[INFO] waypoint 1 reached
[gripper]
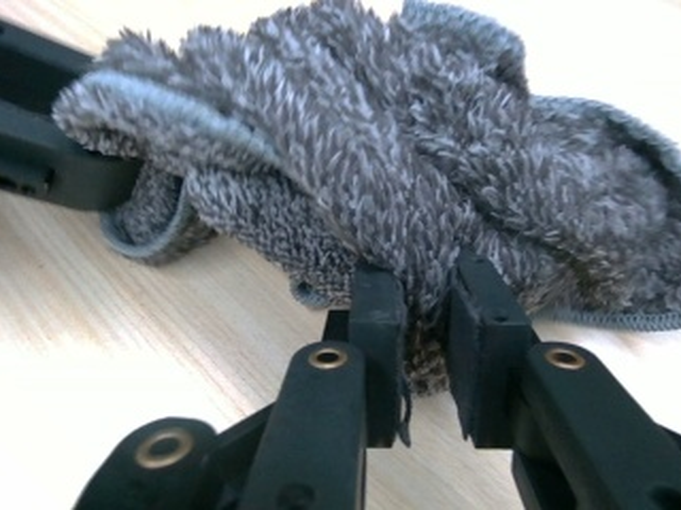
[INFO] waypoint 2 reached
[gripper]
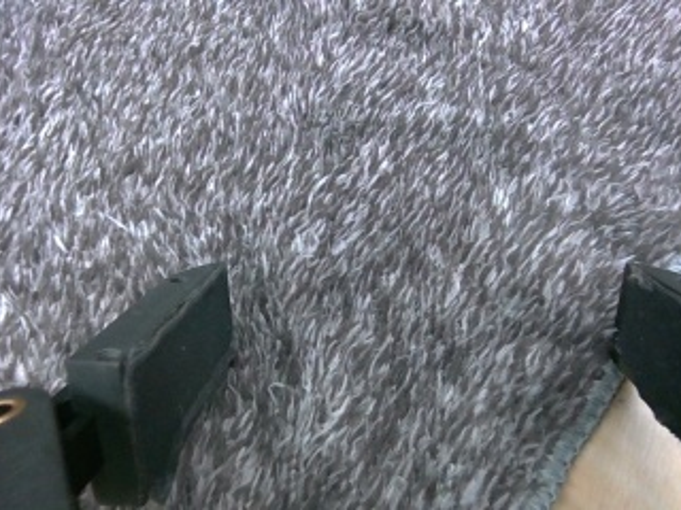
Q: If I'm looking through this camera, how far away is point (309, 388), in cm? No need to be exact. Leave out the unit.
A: 10
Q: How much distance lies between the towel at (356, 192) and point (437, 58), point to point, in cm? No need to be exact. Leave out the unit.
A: 6
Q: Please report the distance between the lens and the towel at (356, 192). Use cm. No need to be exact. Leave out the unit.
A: 12
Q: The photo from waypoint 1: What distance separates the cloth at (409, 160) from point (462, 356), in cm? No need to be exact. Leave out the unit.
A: 4
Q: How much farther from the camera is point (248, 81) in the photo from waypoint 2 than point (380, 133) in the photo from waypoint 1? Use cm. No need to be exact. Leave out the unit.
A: 5
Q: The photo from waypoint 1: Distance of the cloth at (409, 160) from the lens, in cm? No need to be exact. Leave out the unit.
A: 9
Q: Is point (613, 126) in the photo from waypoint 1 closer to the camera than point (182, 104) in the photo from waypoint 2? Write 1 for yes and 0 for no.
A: 1
